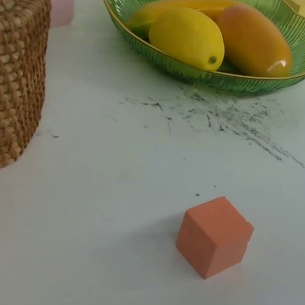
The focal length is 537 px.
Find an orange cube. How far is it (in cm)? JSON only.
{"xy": [214, 235], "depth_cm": 34.5}
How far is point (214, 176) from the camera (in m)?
0.450
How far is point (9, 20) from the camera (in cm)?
32.1
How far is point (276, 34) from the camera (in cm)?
56.0
